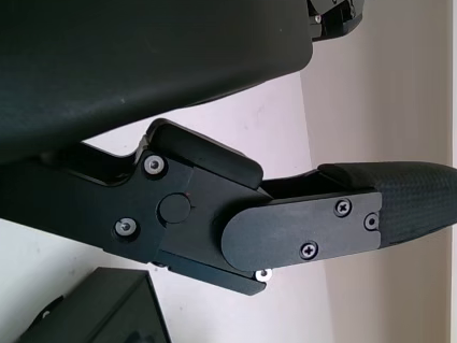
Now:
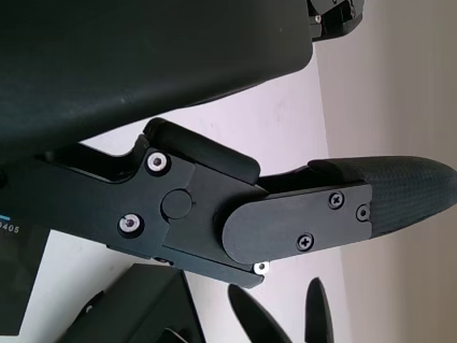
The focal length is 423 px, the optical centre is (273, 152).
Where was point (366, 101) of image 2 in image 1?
[348, 107]
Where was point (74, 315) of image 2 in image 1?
[29, 321]
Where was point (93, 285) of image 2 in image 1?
[51, 289]
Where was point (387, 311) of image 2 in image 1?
[371, 320]
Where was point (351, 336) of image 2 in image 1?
out of view
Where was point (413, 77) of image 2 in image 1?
[395, 83]
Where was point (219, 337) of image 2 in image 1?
out of view
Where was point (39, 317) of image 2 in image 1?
out of view
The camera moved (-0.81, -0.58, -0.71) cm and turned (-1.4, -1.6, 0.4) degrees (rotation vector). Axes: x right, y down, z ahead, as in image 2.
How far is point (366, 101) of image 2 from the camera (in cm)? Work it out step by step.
In image 1: (348, 107)
Lens distortion: small
Without the rotation = (348, 107) rotated by (1.4, 1.6, -0.4) degrees = (360, 96)
Parallax in x = 360 − 366 = -6 px, too small to triangulate
Depth by eye ≈ 48.2 cm
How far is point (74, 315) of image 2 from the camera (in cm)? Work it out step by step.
In image 1: (29, 321)
Lens distortion: small
Without the rotation = (29, 321) rotated by (1.4, 1.6, -0.4) degrees = (48, 308)
Parallax in x = 48 − 74 = -26 px
Pixels from centre = 48 − 273 = -225 px
Depth = (focal length × move right − pixels from centre × move ahead) ÷ parallax = (423 × (-0.81) − (-225) × (-0.71)) ÷ (-26) = (-342.63 − 159.75) ÷ (-26) = -502.38 ÷ (-26) = 19.3 cm
